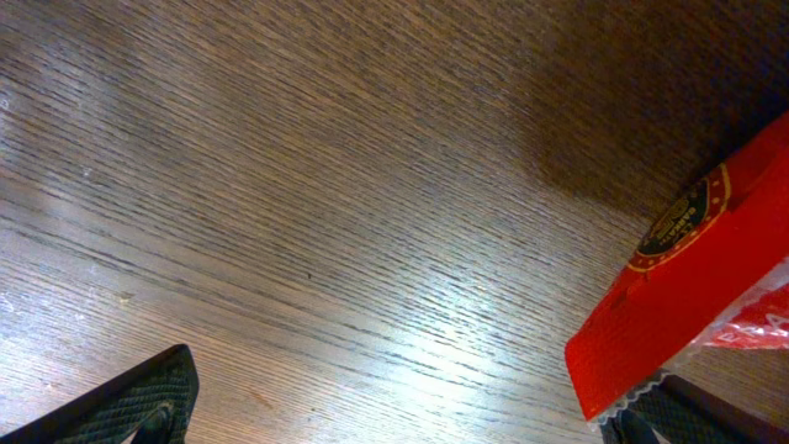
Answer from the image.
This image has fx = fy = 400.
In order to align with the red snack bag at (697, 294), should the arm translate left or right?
right

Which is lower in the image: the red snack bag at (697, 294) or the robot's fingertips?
the robot's fingertips

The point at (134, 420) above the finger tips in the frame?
no

